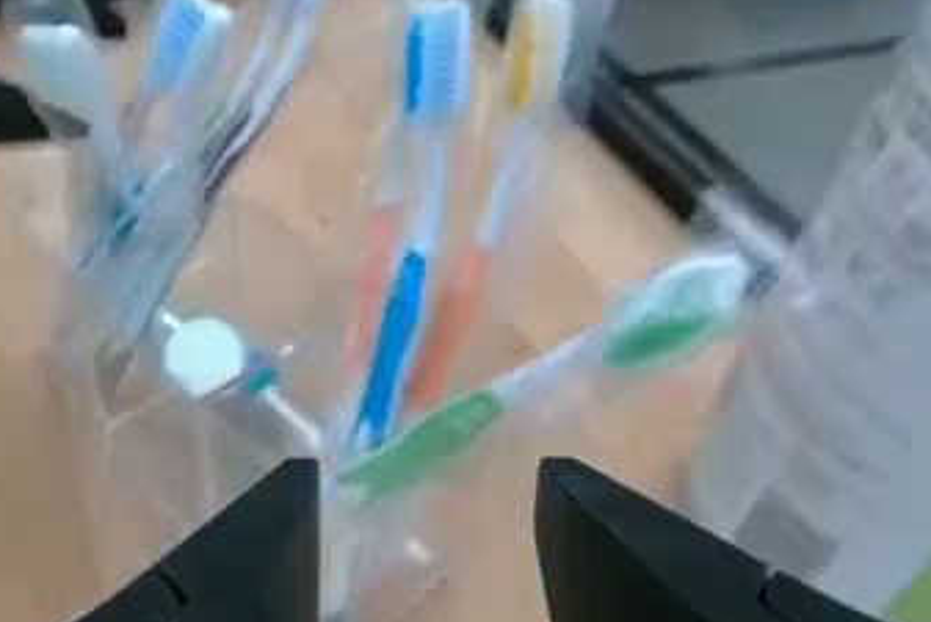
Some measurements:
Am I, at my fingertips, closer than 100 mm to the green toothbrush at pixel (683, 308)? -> yes
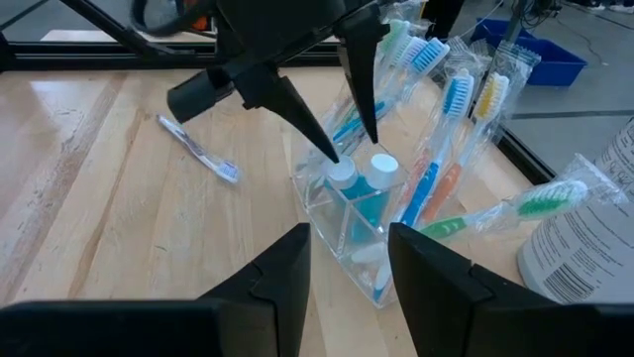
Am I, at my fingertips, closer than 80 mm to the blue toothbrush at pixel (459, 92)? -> no
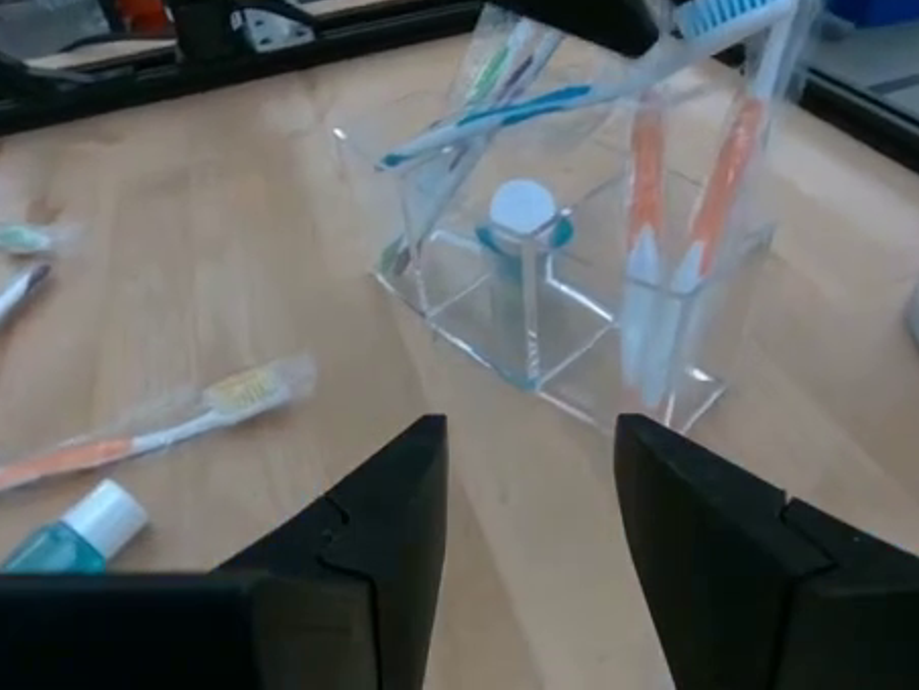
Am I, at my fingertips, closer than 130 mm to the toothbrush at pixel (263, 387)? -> no
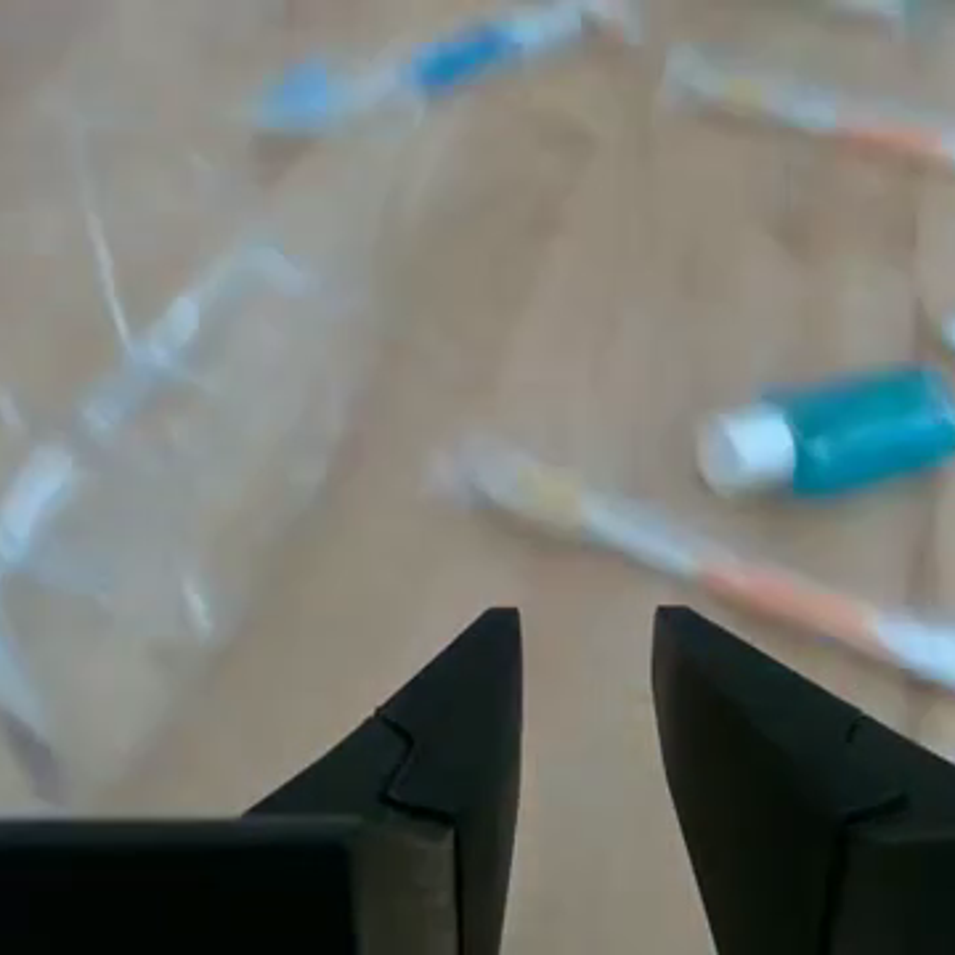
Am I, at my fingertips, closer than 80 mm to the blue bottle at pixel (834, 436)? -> no
